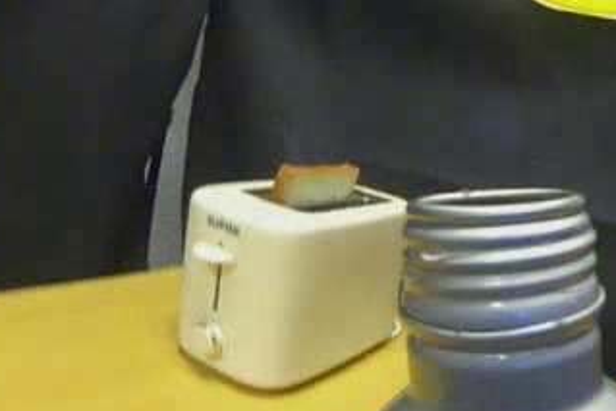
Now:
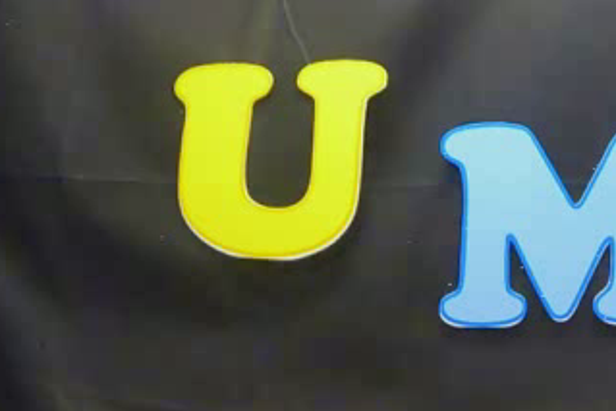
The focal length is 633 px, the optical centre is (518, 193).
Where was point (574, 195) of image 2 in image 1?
out of view
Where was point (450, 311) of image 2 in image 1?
out of view
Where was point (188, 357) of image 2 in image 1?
[463, 119]
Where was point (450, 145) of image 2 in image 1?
out of view
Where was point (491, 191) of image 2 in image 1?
out of view
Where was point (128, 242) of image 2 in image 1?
out of view
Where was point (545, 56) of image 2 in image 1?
out of view
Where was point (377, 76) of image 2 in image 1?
out of view
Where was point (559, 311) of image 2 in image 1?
out of view
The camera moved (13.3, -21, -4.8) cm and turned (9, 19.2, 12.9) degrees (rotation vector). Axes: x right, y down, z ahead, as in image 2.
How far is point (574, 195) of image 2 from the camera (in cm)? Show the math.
Same point in image 1: out of view, so can't triangulate
Depth ≈ 81.5 cm
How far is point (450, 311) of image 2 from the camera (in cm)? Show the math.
Same point in image 1: out of view, so can't triangulate
Depth ≈ 79.5 cm
